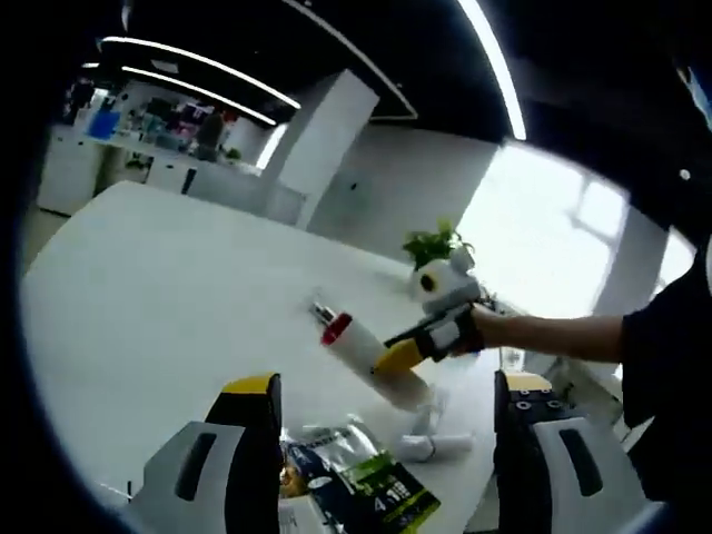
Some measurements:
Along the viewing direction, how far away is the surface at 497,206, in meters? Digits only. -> 2.22
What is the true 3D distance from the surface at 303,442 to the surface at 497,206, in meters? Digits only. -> 2.58
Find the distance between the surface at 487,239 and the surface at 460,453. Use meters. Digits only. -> 2.32
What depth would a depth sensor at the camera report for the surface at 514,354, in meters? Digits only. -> 0.85
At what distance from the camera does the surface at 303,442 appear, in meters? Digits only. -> 0.18
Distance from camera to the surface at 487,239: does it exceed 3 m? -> no
